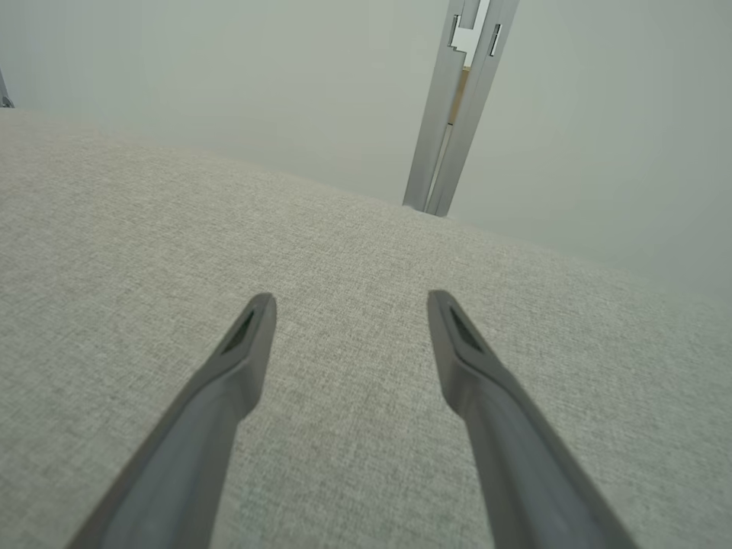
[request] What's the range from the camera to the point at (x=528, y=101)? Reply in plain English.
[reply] Around 19.3 inches.
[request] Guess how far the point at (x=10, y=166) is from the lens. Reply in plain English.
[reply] 9.4 inches or so.
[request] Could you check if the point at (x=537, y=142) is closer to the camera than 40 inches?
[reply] yep
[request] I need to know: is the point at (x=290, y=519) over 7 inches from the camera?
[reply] nope
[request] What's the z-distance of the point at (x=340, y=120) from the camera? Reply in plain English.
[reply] Estimated at 22.7 inches.
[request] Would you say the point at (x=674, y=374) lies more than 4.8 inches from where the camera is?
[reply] yep
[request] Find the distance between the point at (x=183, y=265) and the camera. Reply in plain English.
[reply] Roughly 7.2 inches.
